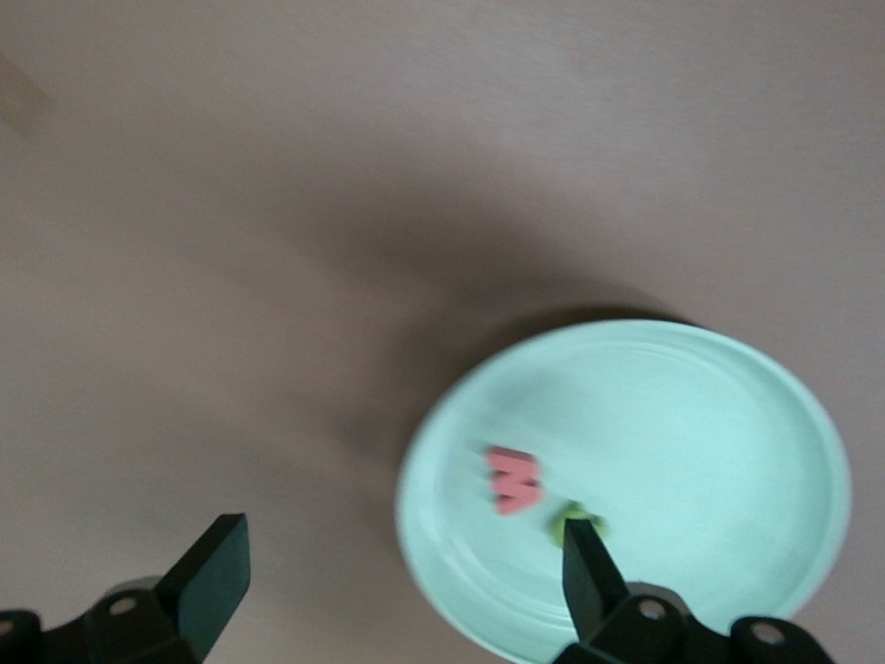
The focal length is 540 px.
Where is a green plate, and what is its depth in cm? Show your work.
Position in the image: (718, 403)
Edge pixels: (397, 521), (843, 447)
Apparent size = √((843 - 397)² + (521 - 447)²) = 452 px
Real size ≈ 19.7 cm
Distance = focal length · real size / apparent size = 540 · 19.7 / 452 = 23.5 cm
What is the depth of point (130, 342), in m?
0.263
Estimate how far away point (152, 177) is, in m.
0.236
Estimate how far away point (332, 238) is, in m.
0.238
